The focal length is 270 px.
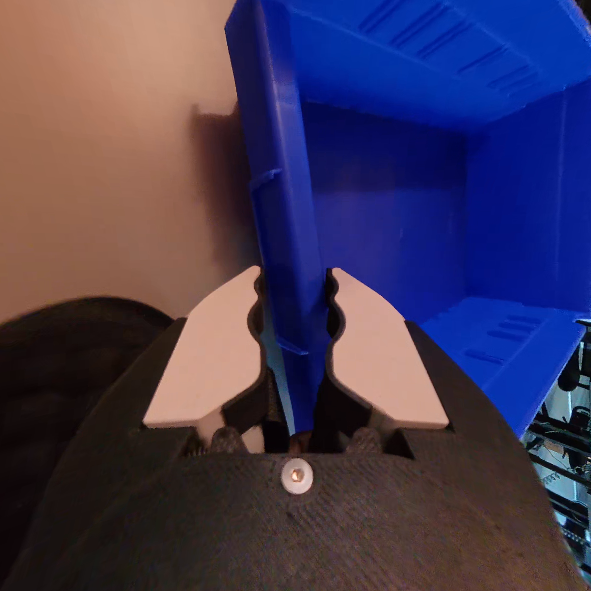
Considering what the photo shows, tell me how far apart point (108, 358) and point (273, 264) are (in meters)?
0.075

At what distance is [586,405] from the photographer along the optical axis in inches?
111.05

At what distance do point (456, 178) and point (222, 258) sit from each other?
0.265m

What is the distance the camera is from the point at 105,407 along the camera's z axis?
0.066 metres

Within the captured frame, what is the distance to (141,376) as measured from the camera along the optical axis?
7.4 cm

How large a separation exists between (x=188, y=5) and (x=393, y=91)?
4.88 inches

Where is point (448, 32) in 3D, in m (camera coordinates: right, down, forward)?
(0.077, -0.133, 0.133)

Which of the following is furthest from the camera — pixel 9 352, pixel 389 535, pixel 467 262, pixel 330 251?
pixel 467 262

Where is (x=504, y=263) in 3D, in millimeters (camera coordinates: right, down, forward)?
(217, -35, 282)

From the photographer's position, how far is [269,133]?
0.103 meters

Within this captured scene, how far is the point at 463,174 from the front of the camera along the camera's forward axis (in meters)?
0.285

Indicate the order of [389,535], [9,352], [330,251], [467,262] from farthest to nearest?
[467,262]
[330,251]
[9,352]
[389,535]

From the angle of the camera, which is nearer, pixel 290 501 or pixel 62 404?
pixel 290 501

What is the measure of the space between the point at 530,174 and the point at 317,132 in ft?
0.725

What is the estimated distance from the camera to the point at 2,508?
91 millimetres

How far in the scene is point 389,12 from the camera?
0.115 m

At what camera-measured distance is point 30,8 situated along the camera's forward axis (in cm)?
9.4

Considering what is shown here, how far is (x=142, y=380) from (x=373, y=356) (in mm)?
64

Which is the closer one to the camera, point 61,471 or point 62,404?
point 61,471

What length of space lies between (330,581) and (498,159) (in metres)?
0.346

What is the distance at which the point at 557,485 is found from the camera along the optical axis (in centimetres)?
308.2

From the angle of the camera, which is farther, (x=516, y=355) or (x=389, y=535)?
(x=516, y=355)

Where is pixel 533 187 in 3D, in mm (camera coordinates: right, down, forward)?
(222, -102, 250)
